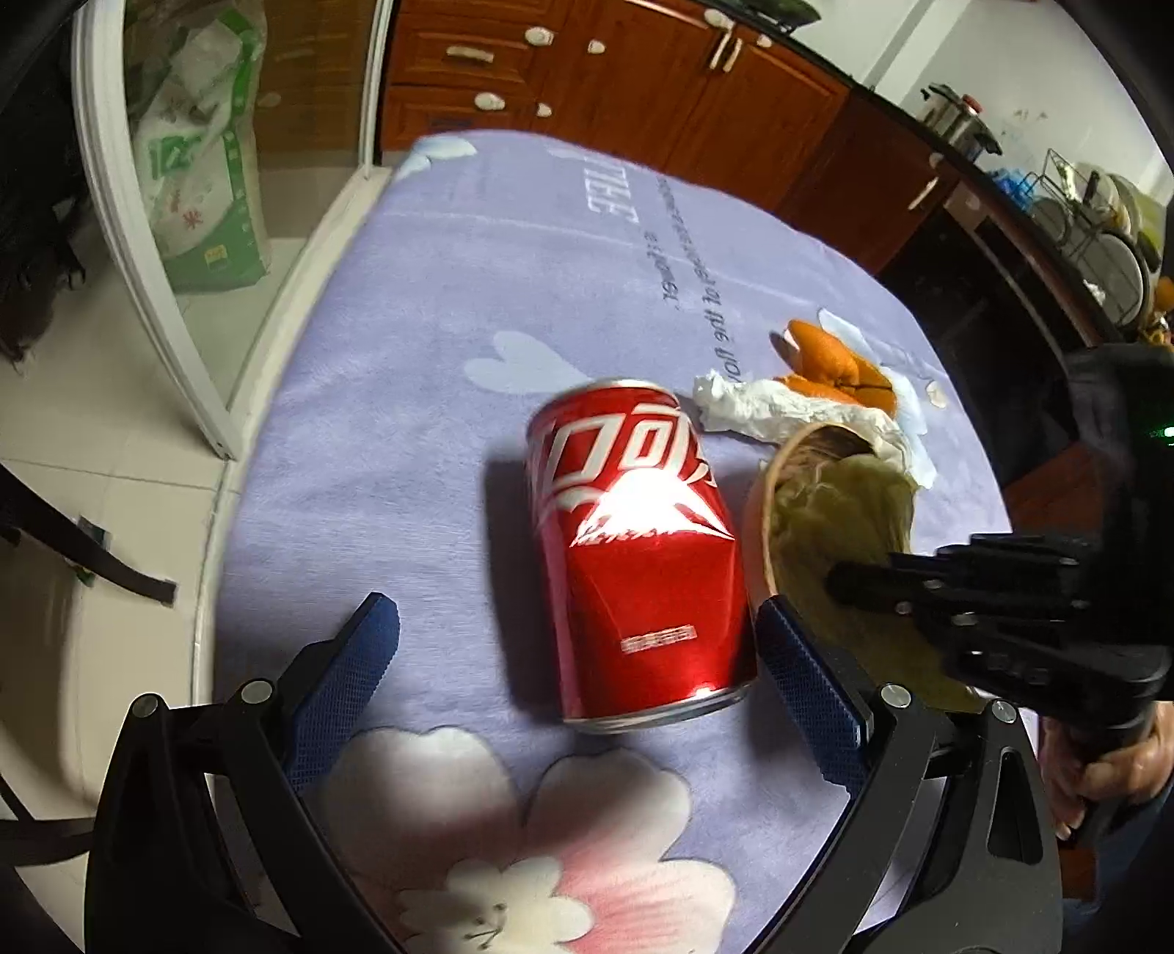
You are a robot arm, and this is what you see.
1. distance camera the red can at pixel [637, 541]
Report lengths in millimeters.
111
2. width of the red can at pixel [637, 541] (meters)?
0.052
